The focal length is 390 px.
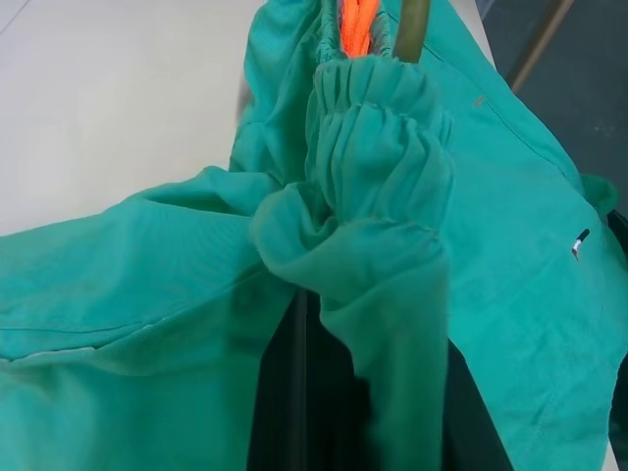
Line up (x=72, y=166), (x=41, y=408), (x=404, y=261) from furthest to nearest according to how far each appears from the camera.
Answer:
(x=72, y=166) > (x=41, y=408) > (x=404, y=261)

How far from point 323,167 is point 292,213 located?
10mm

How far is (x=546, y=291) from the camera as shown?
0.399 feet

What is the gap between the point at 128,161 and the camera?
0.718 ft

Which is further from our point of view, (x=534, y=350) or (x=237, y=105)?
(x=237, y=105)

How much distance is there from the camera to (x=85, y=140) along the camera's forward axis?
225 mm

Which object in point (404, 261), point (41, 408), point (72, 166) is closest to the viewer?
point (404, 261)

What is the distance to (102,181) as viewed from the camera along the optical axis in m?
0.210

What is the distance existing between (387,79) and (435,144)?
1.5 cm

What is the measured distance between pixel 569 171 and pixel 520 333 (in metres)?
0.090

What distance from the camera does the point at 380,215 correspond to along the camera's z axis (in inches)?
2.53

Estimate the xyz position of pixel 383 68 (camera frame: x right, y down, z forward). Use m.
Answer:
(0.013, -0.031, 0.070)

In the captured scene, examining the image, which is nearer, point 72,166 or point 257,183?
point 257,183

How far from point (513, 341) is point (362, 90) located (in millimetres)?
88

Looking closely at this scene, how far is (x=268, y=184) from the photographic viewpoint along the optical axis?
0.392ft

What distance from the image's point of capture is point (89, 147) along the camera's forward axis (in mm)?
223

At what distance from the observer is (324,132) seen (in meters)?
0.074

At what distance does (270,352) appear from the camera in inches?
2.58

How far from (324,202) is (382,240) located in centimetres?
1.7

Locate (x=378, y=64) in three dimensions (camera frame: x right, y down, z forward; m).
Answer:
(0.012, -0.032, 0.071)

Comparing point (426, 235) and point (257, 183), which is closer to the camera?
point (426, 235)

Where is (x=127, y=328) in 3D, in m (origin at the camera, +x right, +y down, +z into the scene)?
(-0.048, 0.023, 0.099)
